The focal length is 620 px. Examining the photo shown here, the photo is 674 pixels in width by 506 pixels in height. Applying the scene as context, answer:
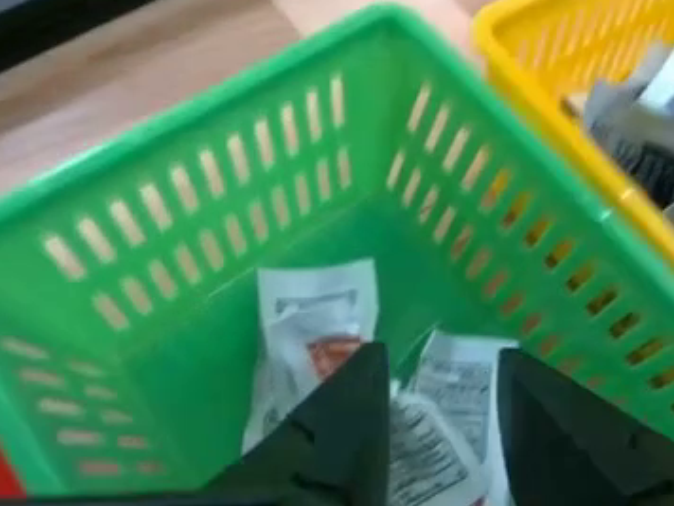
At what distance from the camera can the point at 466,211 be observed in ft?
0.503

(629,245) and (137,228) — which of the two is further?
(137,228)

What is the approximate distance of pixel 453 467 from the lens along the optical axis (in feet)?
0.466

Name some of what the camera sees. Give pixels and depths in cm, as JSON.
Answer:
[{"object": "basket", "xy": [211, 345], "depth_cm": 16.3}]

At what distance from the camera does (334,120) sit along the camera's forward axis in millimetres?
154

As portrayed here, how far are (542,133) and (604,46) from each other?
6.7 cm

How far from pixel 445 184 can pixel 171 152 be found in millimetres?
67

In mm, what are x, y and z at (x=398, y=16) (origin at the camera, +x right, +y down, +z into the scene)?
(14, -54, 139)

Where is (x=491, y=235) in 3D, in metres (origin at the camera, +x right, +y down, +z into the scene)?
(0.039, -0.004, 0.150)

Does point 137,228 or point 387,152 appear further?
point 387,152

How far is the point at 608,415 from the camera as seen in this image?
0.074m

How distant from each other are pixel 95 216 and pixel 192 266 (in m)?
0.032

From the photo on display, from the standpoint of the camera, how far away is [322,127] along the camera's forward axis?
0.501 ft

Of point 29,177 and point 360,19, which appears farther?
point 29,177

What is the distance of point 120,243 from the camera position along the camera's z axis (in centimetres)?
13.8

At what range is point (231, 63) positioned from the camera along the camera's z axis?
20.5 cm

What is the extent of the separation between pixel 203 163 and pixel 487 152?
2.49 inches

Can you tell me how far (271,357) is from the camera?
0.151m
